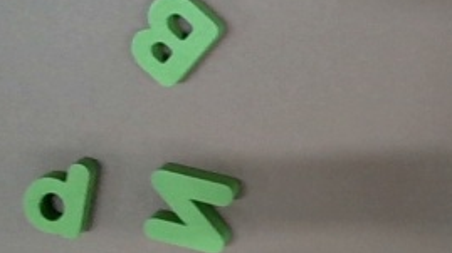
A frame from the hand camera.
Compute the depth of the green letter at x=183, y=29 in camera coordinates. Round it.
Roughly 10 inches from the viewpoint.
